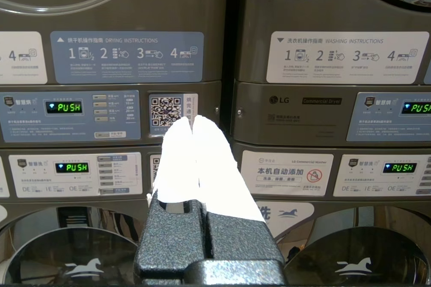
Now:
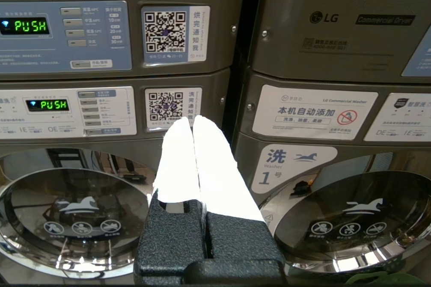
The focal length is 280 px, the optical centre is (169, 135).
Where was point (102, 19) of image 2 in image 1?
[120, 103]
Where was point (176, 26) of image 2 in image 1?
[174, 107]
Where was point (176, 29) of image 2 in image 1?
[174, 109]
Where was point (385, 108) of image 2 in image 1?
[343, 167]
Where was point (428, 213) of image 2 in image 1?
[422, 275]
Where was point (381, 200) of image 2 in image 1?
[368, 260]
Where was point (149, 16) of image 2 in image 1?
[154, 101]
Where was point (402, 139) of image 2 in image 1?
[365, 194]
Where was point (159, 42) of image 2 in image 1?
[161, 119]
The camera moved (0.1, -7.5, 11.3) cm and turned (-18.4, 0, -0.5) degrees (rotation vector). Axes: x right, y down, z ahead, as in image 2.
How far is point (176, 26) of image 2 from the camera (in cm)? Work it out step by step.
In image 1: (174, 107)
Lens distortion: small
Without the rotation = (174, 107) rotated by (18.4, 0, 0.5) degrees = (175, 10)
Parallax in y = 10 − 26 = -16 px
Pixels from centre = 10 − 135 = -125 px
Depth = (focal length × move down − pixels from centre × move ahead) / parallax = (280 × (-7.5) − (-125) × 11.3) / (-16) = (-2100 − (-1412.5)) / (-16) = -687.5 / (-16) = 43.0 cm
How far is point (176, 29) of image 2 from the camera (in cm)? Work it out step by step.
In image 1: (174, 109)
Lens distortion: small
Without the rotation = (174, 109) rotated by (18.4, 0, 0.5) degrees = (175, 12)
Parallax in y = 12 − 29 = -17 px
Pixels from centre = 12 − 135 = -123 px
Depth = (focal length × move down − pixels from centre × move ahead) / parallax = (280 × (-7.5) − (-123) × 11.3) / (-17) = (-2100 − (-1389.9)) / (-17) = -710.1 / (-17) = 41.8 cm
